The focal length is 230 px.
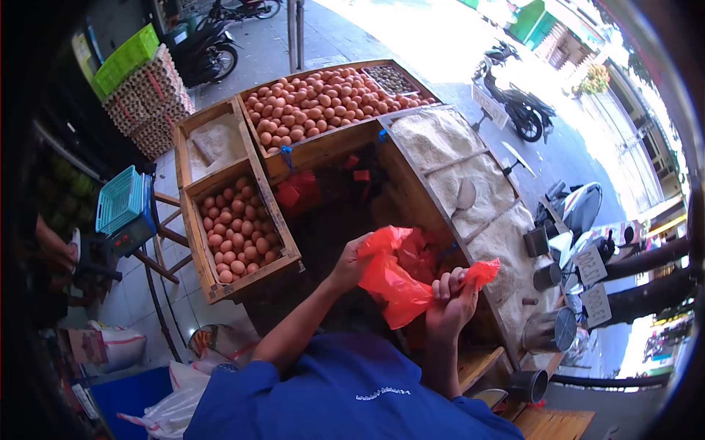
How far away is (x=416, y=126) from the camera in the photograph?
89.7 cm

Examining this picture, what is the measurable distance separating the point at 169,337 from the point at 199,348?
0.648 meters

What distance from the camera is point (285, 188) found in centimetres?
90.8

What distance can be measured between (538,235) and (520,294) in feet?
0.891

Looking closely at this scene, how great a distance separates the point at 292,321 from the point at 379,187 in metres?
0.902

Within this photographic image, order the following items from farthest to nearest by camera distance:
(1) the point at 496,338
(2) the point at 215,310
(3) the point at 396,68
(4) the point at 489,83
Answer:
(4) the point at 489,83 > (2) the point at 215,310 > (3) the point at 396,68 > (1) the point at 496,338

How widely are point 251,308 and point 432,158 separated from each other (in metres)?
1.277

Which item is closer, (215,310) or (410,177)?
(410,177)

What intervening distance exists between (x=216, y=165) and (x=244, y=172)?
9.46 inches

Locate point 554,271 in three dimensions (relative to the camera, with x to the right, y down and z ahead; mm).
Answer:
(812, 183, 677)

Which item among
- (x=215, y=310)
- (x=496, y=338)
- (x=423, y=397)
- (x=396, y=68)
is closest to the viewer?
(x=423, y=397)

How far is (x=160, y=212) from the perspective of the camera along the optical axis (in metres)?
1.204

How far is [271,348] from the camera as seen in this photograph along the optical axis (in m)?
0.348

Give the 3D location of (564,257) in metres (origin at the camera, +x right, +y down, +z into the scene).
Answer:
(1.347, 0.194, 1.031)

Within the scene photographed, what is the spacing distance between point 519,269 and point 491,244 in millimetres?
173

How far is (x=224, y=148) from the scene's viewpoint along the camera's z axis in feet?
2.713

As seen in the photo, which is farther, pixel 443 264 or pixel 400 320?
pixel 443 264

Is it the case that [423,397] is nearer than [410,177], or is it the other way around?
[423,397]

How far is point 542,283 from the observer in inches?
29.73

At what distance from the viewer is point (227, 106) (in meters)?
0.780

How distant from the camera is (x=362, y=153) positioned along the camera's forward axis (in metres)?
1.028

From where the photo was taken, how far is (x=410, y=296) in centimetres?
35.5

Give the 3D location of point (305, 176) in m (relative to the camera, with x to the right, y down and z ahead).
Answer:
(-0.240, -0.226, 0.940)
